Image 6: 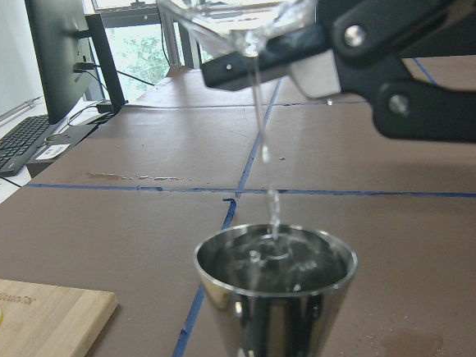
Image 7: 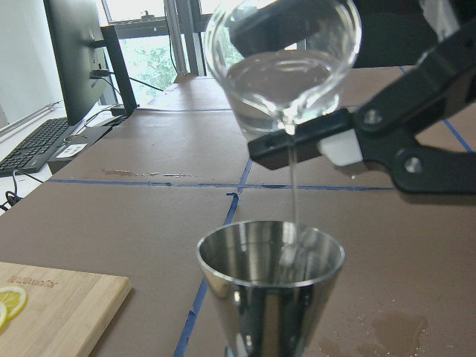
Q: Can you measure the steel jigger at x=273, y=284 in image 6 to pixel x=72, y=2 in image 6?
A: about 1115 mm
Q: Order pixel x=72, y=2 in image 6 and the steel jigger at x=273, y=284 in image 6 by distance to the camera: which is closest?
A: the steel jigger at x=273, y=284 in image 6
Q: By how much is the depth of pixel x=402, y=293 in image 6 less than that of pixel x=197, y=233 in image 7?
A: 106 mm
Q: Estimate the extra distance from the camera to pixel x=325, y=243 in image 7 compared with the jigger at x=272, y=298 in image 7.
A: about 51 mm
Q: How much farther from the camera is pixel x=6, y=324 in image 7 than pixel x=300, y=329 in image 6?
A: 264 mm
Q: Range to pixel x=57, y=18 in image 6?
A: about 888 mm
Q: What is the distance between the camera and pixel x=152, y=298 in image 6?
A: about 421 mm
